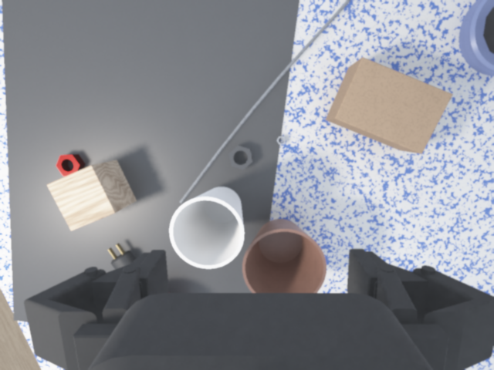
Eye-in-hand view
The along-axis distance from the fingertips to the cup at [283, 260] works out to 228 millimetres.
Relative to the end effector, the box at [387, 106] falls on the right.
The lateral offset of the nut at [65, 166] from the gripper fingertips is 238 millimetres to the left.
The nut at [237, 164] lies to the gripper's left.
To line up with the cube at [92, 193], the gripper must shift left.
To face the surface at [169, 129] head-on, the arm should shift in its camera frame up.
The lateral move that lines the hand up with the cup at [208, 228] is 55 millimetres to the left.
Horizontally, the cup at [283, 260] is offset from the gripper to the right.
